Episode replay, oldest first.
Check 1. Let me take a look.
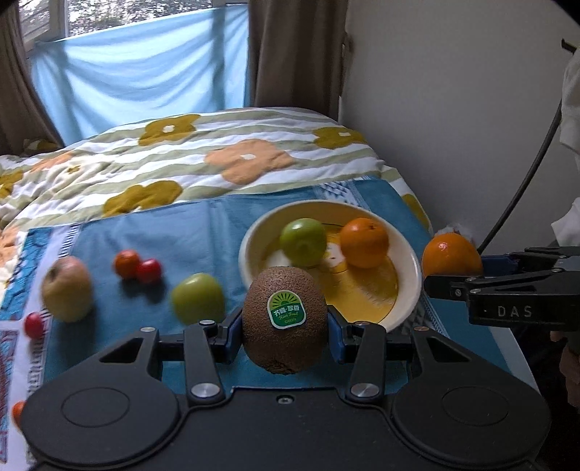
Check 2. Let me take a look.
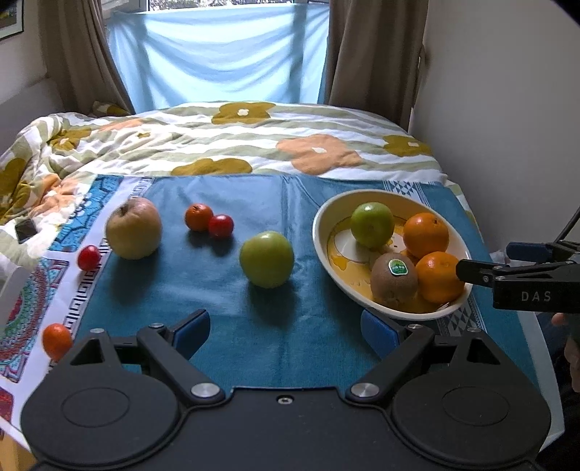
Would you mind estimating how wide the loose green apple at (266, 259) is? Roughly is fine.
2in

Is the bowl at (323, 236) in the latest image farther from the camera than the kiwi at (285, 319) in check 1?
yes

